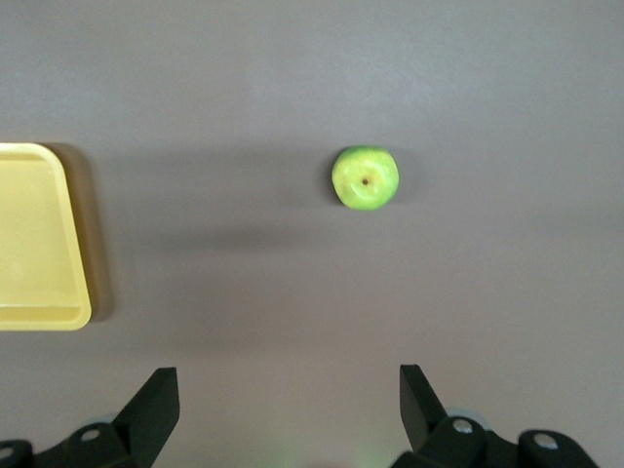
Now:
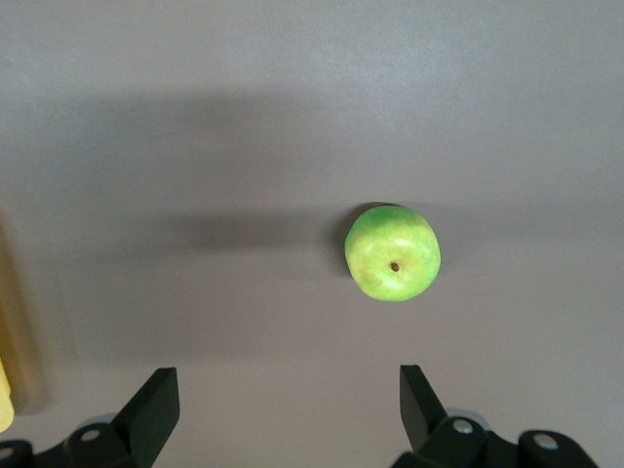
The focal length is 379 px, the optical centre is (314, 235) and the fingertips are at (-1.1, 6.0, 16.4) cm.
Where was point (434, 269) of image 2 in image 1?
[393, 183]
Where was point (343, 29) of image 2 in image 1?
[328, 23]
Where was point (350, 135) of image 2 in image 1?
[333, 96]
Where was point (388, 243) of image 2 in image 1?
[359, 163]
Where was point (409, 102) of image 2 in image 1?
[376, 72]
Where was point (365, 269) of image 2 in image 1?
[344, 183]
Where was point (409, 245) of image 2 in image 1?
[374, 164]
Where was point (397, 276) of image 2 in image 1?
[367, 188]
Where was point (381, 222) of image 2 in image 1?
[355, 151]
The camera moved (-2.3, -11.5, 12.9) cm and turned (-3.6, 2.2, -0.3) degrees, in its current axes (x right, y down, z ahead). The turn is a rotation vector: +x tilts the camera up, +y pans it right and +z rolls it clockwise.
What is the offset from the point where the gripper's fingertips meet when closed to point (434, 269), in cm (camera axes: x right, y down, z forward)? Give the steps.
Match in image 1: (393, 183)
Lens distortion: small
Corrected for the turn = (393, 183) rotated by (3.6, -2.2, 0.3) degrees = (379, 159)
Disparity in y = 159 − 269 = -110 px
Pixels from centre = 159 − 235 = -76 px
Depth = (focal length × move down − pixels from centre × move ahead) / disparity = (379 × (-11.5) − (-76) × 12.9) / (-110) = (-4358.5 − (-980.4)) / (-110) = -3378.1 / (-110) = 30.7 cm
Right of the camera = (x − centre x) × depth / focal length = (434 − 314) × 30.7 / 379 = 9.7 cm
Down from the camera = (y − centre y) × depth / focal length = (269 − 235) × 30.7 / 379 = 2.8 cm
From the fingertips = (right, down, depth) − fingertips = (9.7, 2.8, 30.7) − (-1.1, 6.0, 16.4) = (10.8, -3.2, 14.3) cm
Between the fingers? no
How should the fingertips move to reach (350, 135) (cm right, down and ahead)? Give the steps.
Match in image 1: (333, 96)
Lens distortion: small
Corrected for the turn = (333, 96) rotated by (3.6, -2.2, 0.3) degrees = (320, 69)
Disparity in y = 69 − 135 = -66 px
Pixels from centre = 69 − 235 = -166 px
Depth = (focal length × move down − pixels from centre × move ahead) / disparity = (379 × (-11.5) − (-166) × 12.9) / (-66) = (-4358.5 − (-2141.4)) / (-66) = -2217.1 / (-66) = 33.6 cm
Right of the camera = (x − centre x) × depth / focal length = (350 − 314) × 33.6 / 379 = 3.2 cm
Down from the camera = (y − centre y) × depth / focal length = (135 − 235) × 33.6 / 379 = -8.9 cm
From the fingertips = (right, down, depth) − fingertips = (3.2, -8.9, 33.6) − (-1.1, 6.0, 16.4) = (4.3, -14.9, 17.2) cm
Between the fingers? no
